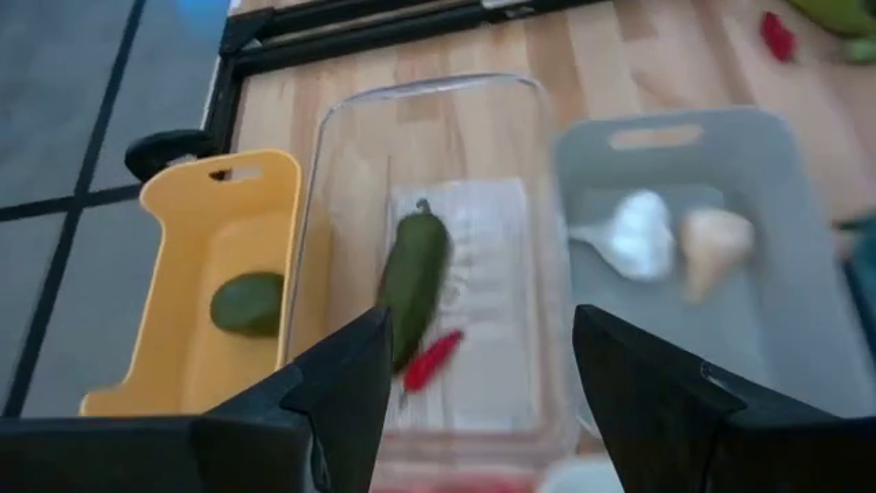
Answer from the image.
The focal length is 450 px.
Is the gripper located left or right of the green cucumber in the camera view?
right
With the grey-blue basket located at [683, 260] as reference, answer right or left: where is the green cucumber in the image?
left
Which is the closer of the orange basket located at [205, 274] and the small red chili to the gripper's fingertips?
the small red chili
Moving 30 cm along the pointing direction, do the gripper's fingertips overshoot the green cucumber?
yes
To reach the small red chili, which vertical direction in the picture must the grey-blue basket located at [683, 260] travel?
down
